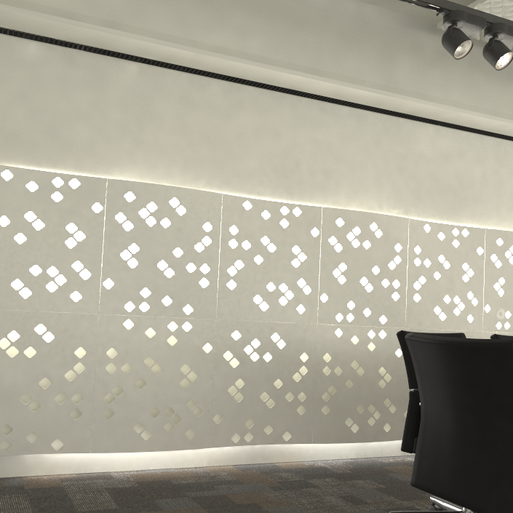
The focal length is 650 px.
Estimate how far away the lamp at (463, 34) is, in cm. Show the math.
Edge pixels: (479, 17), (454, 58)
Physical span ≈ 19.9 cm
Span in pixels = √((479 − 454)² + (58 − 17)²) = 48 px
Depth = focal length × physical span / span in pixels = 650 × 19.9 / 48 = 269.5 cm
